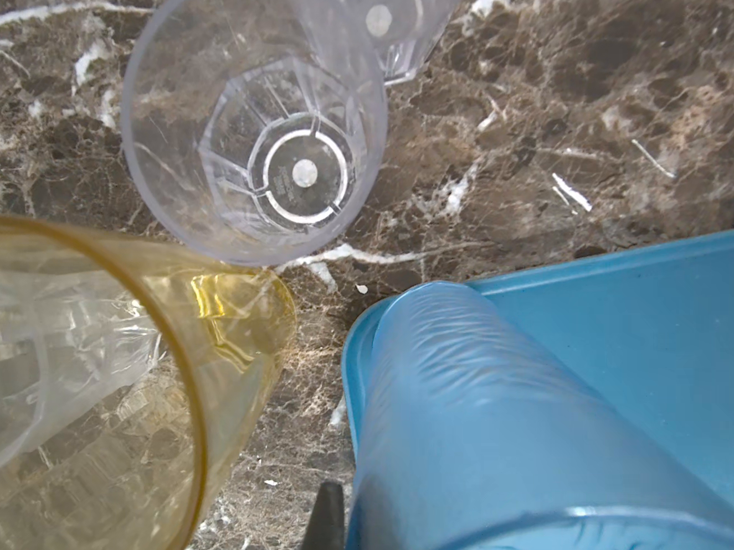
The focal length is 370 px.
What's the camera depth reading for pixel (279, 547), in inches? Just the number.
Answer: 8.5
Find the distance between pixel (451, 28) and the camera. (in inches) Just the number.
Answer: 7.9
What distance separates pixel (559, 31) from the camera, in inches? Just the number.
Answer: 7.8
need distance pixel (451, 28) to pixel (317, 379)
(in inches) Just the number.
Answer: 7.4
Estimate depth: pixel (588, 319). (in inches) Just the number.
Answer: 7.8
